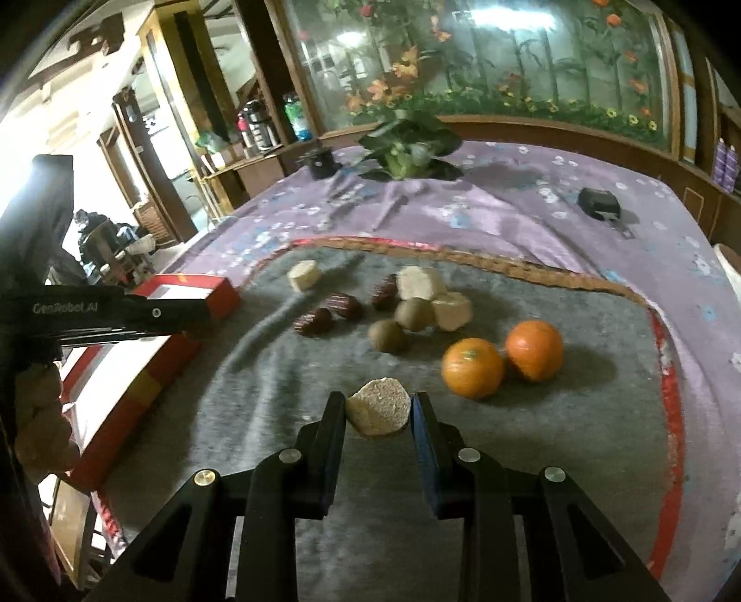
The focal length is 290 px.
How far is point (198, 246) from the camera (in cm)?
45.2
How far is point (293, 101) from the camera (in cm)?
113.4
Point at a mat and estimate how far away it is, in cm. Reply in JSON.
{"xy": [556, 417], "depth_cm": 12.9}
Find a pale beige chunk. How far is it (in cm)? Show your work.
Location: (379, 412)
Edge pixels: (354, 427), (406, 390)
Apparent size = sqrt((406 - 354)**2 + (427 - 390)**2) = 64 px
Physical size ~ 2.7 cm
Distance = focal length * physical size / apparent size = 290 * 2.7 / 64 = 12.2 cm
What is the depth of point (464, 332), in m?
0.184
